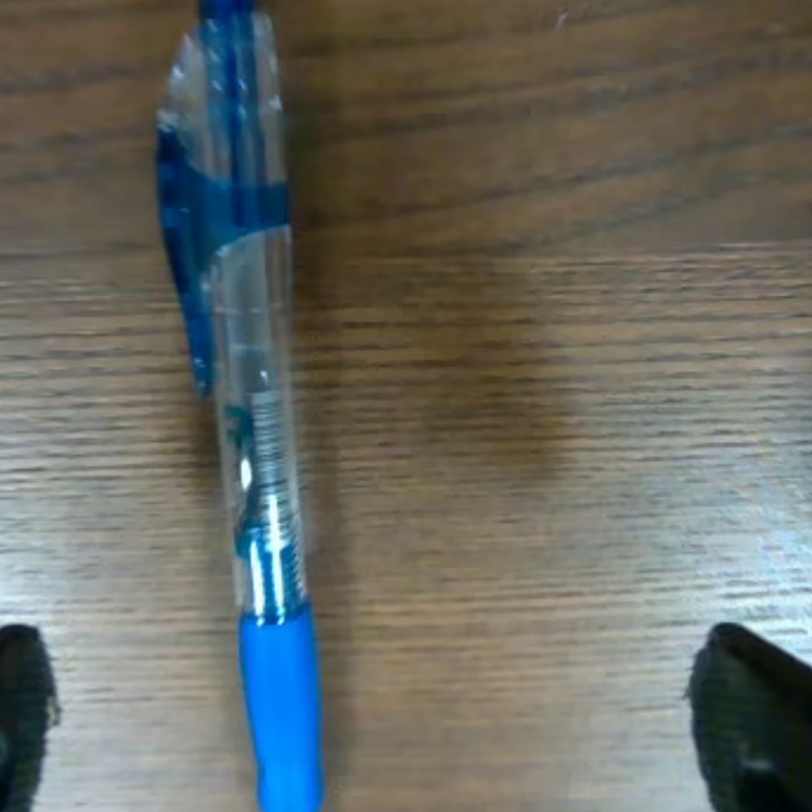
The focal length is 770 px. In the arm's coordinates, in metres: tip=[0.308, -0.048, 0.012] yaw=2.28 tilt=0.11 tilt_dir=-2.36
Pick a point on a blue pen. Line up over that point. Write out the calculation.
Blue pen: pixel (223, 190)
Where the gripper would land: (377, 545)
Offset right in the image ≈ -0.018 m
Offset up in the image ≈ 0.055 m
Image right, in the arm's axes = (cos(yaw), sin(yaw)) = (cos(2.28), sin(2.28)) = (-0.651, 0.759)
Image up, in the arm's axes = (-sin(yaw), cos(yaw)) = (-0.759, -0.651)
Move = offset right × image right + offset up × image up = -0.018 × (-0.651, 0.759) + 0.055 × (-0.759, -0.651) = (-0.030, -0.049) m
Goal = tip + move = (0.308, -0.048) + (-0.030, -0.049) = (0.278, -0.097) m
Distance to move = √((-0.030)² + (-0.049)²) = 0.057 m
Lined up already (within 0.02 m)? 0.057 ≥ 0.02, so no
